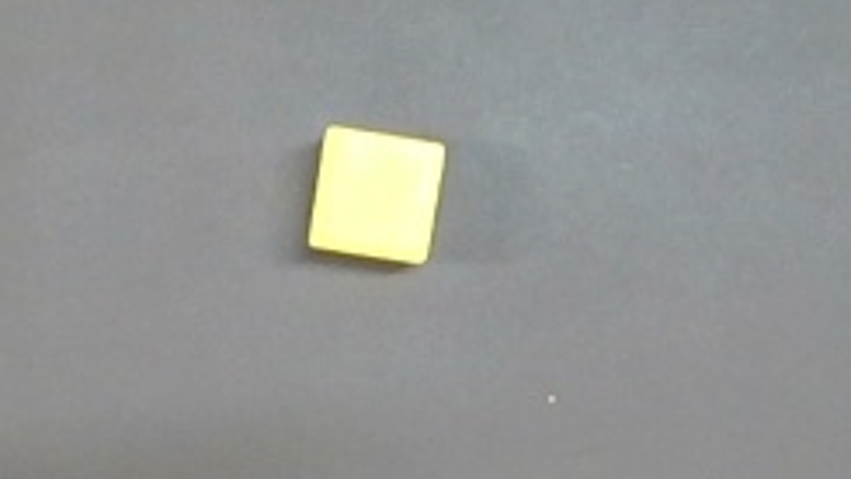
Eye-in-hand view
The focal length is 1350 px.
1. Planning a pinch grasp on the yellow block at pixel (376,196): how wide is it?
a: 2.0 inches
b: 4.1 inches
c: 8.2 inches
a
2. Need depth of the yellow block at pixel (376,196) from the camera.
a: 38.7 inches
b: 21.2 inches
b
